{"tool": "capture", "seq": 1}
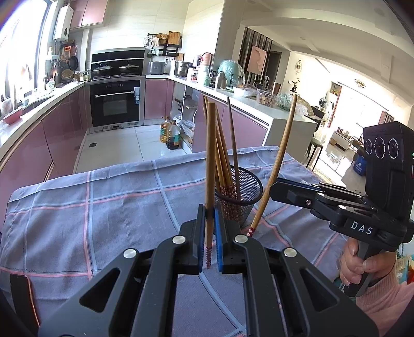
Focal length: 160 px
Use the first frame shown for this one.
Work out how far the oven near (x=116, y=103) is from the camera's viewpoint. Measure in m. 1.85 metres from the camera.
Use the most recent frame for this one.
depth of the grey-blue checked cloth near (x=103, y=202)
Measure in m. About 0.26 metres from the camera.
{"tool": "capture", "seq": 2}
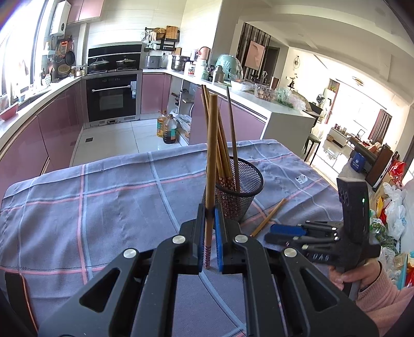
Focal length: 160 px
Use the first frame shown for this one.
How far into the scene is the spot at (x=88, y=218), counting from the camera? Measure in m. Around 0.22 metres.
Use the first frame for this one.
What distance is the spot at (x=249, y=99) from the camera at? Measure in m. Depth: 1.06 metres.
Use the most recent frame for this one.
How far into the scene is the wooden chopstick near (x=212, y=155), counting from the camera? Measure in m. It's about 0.11 metres away.
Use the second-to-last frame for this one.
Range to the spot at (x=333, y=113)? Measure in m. About 4.40 metres.
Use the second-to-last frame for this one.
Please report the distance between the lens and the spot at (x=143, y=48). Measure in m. About 1.87 metres.
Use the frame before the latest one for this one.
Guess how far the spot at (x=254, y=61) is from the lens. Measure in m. That's 2.98 metres.
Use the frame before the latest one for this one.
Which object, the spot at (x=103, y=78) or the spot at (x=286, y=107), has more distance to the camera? I'd go with the spot at (x=103, y=78).
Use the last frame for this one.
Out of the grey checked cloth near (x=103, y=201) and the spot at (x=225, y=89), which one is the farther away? The spot at (x=225, y=89), I'd say.
